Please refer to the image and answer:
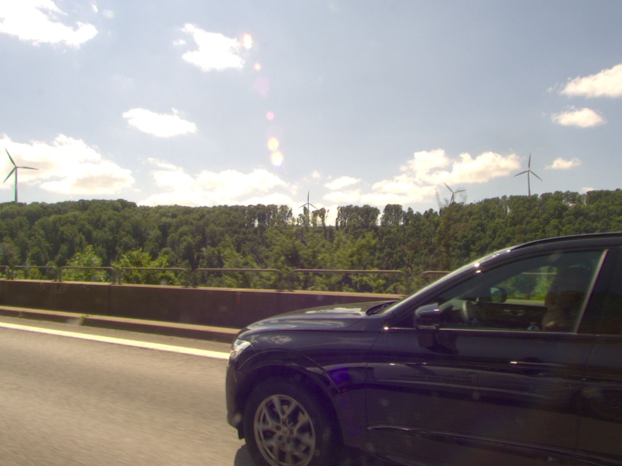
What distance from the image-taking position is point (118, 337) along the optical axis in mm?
8925

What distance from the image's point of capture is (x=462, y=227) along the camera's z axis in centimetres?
1185

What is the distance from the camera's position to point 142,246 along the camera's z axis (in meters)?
21.9

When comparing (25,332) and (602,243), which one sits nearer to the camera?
(602,243)

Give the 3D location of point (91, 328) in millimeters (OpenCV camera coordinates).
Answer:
(-4805, 2023, 9904)

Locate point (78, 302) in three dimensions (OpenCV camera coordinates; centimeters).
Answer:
(-596, 172, 1159)

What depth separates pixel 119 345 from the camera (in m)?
8.10

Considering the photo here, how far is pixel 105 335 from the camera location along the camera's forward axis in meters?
9.11

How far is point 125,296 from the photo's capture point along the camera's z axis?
10.7 meters

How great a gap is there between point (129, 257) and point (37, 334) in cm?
1269

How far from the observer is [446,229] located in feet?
38.6

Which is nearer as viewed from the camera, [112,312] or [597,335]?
[597,335]

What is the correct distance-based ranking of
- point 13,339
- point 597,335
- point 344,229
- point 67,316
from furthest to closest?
1. point 344,229
2. point 67,316
3. point 13,339
4. point 597,335

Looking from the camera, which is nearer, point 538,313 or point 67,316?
point 538,313

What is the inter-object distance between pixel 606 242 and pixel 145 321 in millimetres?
8923

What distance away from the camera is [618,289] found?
8.55 feet

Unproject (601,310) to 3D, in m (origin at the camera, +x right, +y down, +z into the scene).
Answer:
(2.14, 0.55, 3.40)

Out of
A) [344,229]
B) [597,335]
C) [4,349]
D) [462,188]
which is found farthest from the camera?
[344,229]

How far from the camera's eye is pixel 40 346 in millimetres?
8005

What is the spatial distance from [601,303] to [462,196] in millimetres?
8513

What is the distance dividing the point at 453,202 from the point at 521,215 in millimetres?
1737

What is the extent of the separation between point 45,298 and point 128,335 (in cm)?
480

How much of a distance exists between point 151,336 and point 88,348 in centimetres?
127
